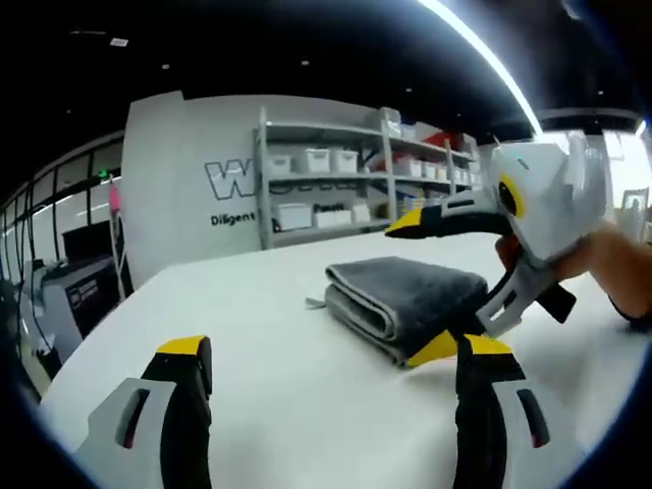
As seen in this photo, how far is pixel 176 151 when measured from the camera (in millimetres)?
1855

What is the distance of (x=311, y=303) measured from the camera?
335 mm

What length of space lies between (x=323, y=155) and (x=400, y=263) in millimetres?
1965

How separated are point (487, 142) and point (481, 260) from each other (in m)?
6.437

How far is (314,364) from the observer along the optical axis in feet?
0.625

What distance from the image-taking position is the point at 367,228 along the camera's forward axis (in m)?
3.088

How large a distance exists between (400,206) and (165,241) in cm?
319.0

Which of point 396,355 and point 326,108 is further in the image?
point 326,108

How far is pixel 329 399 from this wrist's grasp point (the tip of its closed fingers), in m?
0.076

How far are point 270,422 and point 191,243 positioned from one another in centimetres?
247.9

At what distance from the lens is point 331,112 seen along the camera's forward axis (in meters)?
2.773

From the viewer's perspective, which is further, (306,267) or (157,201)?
(157,201)

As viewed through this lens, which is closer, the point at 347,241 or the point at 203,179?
the point at 347,241

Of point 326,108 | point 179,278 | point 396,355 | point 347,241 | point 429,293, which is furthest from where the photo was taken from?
point 326,108

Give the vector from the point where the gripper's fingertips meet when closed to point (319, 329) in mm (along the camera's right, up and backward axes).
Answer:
(-10, -57, -134)

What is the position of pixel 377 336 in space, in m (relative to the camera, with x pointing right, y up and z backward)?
(0.045, -0.087, -0.188)

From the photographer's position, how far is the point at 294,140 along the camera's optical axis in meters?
2.411

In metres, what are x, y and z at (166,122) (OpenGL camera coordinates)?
(-1.922, 1.430, -1.702)

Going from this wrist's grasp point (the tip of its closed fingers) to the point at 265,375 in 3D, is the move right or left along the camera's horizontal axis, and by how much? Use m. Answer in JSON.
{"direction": "left", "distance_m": 0.059}

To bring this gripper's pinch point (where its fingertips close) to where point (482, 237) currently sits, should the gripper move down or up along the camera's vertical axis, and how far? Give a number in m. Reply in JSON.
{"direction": "up", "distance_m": 0.075}

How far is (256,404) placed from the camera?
0.134m

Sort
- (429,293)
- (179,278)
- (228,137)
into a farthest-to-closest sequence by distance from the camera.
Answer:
(228,137), (179,278), (429,293)

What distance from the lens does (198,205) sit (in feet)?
6.831

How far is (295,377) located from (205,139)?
8.906 ft

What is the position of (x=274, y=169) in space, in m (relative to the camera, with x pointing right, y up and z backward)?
(-0.549, 0.742, -2.027)

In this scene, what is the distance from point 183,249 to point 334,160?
6.324ft

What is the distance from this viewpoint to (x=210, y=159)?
2.098 m
